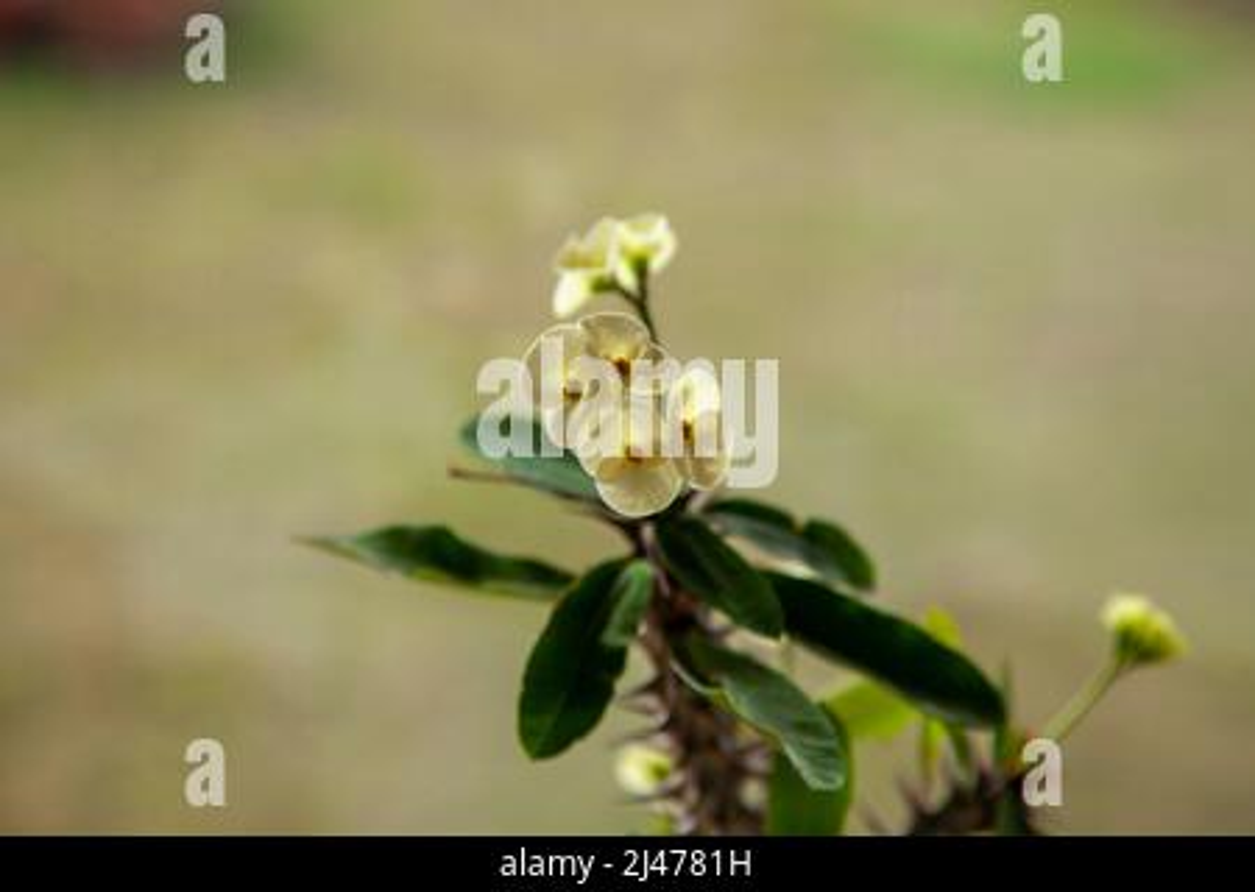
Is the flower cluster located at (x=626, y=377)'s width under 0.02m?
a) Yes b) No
b
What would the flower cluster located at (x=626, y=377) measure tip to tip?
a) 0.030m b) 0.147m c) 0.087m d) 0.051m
d
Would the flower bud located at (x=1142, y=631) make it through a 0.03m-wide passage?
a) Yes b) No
a
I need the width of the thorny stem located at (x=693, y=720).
0.014m
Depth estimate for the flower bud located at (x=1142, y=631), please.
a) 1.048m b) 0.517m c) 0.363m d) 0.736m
b
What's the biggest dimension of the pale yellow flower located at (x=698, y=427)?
0.021m
